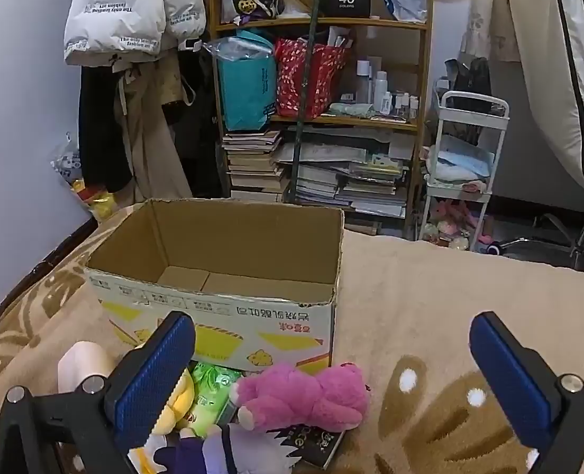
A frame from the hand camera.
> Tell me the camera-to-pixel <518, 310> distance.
0.341 m
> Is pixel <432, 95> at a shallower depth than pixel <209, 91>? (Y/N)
Y
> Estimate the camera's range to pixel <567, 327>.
0.300 m
